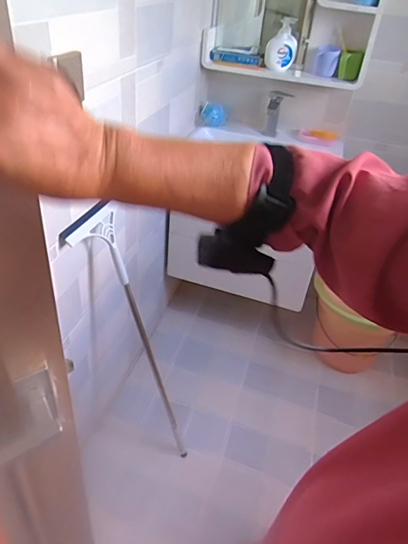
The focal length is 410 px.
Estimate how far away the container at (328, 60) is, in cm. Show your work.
Edge pixels: (330, 45), (322, 77)
Real span ≈ 13.1 cm
Span in pixels = √((330 − 322)² + (77 − 45)²) = 33 px
Depth = focal length × real span / span in pixels = 410 × 13.1 / 33 = 162.8 cm
